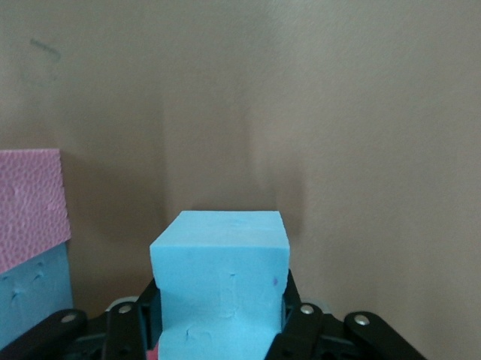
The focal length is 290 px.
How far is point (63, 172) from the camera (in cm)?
18.5
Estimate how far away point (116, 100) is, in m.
0.177
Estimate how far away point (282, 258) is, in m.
0.125
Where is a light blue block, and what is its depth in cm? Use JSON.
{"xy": [221, 262], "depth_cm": 12.7}
